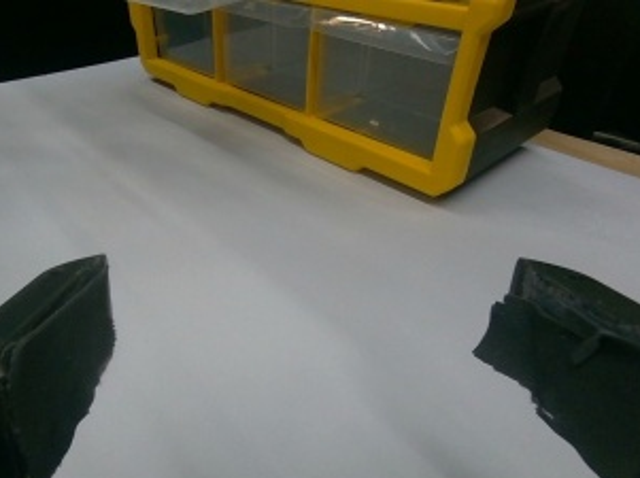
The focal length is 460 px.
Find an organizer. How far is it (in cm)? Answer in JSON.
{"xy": [407, 86], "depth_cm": 29.9}
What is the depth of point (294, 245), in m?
0.281
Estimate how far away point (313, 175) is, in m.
0.349
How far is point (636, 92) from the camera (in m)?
1.402
